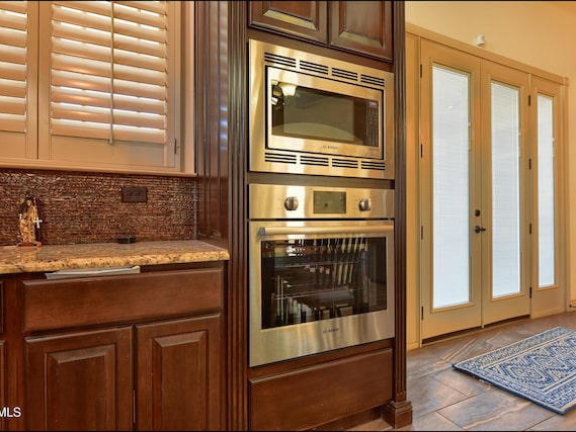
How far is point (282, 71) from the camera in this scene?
47.3 inches

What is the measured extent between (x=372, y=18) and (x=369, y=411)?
177 cm

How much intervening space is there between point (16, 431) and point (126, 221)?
836 mm

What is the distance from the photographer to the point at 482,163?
2.53 metres

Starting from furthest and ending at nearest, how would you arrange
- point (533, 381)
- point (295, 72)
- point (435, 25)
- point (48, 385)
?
point (435, 25) > point (533, 381) > point (295, 72) > point (48, 385)

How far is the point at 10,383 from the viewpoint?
87 cm

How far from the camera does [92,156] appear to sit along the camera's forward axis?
4.51 ft

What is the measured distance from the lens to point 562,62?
9.06 feet

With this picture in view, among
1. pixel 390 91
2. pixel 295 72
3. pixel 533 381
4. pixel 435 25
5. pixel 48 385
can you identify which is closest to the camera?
pixel 48 385

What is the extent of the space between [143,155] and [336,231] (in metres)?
0.98

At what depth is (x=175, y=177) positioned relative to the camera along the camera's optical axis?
1.57m

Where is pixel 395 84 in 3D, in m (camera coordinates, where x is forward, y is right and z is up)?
(1.46, 0.48, 0.60)

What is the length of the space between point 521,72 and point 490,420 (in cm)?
256

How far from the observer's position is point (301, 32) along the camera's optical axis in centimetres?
124

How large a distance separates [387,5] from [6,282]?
5.84 ft

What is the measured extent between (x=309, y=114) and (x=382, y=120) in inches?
14.4

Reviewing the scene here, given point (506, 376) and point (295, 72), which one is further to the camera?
point (506, 376)

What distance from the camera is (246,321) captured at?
1.15m

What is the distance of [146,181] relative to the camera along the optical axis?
4.94ft

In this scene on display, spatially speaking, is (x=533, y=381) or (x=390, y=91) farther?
(x=533, y=381)

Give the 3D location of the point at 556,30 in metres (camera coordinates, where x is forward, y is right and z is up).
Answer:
(2.89, 2.35, 1.63)

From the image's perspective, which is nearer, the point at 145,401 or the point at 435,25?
the point at 145,401

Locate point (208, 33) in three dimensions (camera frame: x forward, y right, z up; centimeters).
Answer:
(133, -34, 78)
